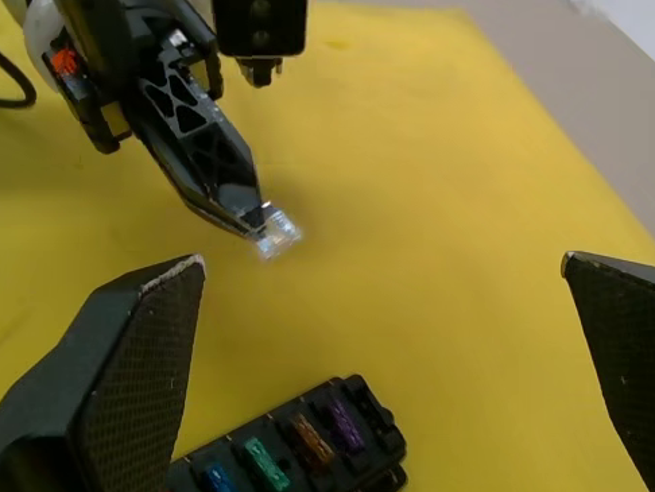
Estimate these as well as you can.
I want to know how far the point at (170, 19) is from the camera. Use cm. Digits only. 19.4
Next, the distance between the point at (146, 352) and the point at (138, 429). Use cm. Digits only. 1.0
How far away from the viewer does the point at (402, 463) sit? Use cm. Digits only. 22.2
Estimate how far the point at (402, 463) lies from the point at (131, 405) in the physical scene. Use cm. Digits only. 17.7
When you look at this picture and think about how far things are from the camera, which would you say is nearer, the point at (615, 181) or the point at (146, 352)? point at (146, 352)
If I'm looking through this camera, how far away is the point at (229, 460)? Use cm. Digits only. 18.5
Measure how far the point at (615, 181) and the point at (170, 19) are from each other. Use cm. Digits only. 36.0
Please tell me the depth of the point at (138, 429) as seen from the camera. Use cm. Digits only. 7.2
